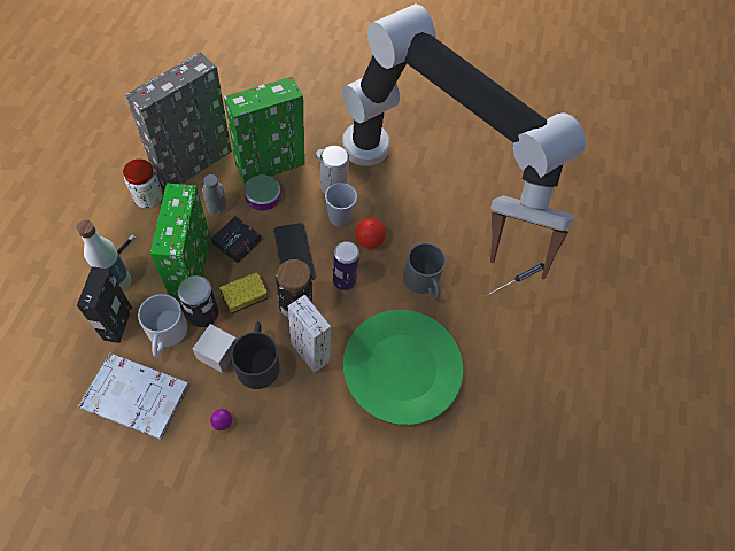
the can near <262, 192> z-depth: 153 centimeters
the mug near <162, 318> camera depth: 140 centimeters
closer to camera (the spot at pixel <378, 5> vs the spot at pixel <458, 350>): the spot at pixel <458, 350>
